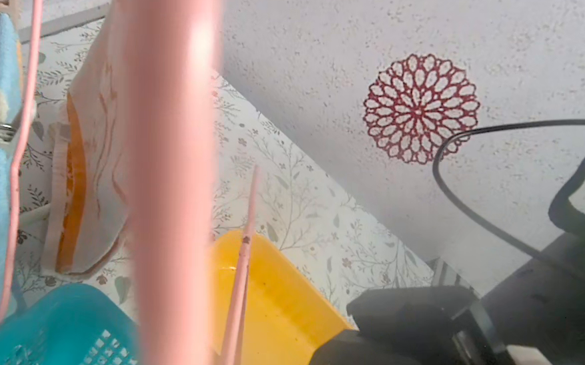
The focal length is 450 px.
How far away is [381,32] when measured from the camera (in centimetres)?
76.0

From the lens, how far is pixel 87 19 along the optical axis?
0.73 metres

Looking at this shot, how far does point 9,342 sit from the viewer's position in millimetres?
305

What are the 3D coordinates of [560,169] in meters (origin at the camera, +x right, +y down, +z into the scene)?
(0.386, -0.014, 0.745)

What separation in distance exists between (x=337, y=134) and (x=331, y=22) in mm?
184

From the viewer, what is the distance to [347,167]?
87.6 cm

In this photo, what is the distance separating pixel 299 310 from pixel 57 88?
441 millimetres

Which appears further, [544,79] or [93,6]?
[93,6]

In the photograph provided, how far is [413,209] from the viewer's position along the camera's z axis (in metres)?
0.86

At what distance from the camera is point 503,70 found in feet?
2.36

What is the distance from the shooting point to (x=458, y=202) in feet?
2.69

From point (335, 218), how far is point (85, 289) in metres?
0.49

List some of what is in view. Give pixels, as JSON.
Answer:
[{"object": "pink wire hanger", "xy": [174, 166]}]

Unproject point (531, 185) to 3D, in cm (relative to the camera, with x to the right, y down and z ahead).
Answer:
(35.9, 0.8, 76.9)

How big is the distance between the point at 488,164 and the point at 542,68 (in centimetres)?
14.9

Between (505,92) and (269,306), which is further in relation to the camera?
(505,92)

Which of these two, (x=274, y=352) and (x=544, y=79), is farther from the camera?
(x=544, y=79)

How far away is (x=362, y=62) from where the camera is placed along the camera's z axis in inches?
31.17
